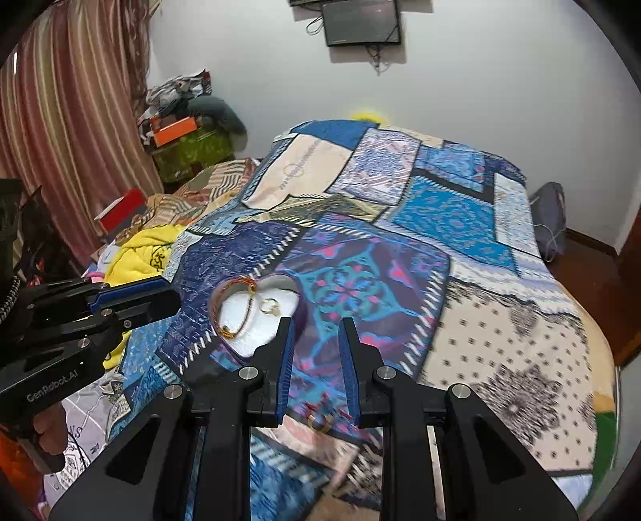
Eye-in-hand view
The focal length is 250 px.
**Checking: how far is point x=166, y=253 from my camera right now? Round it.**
Roughly 49 cm.

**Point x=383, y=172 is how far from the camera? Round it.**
Depth: 57 cm.

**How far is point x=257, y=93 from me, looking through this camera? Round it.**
Its depth is about 131 cm.

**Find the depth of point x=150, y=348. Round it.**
I'd say 34 cm.

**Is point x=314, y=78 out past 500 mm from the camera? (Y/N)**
Y

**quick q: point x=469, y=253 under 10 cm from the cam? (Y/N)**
N

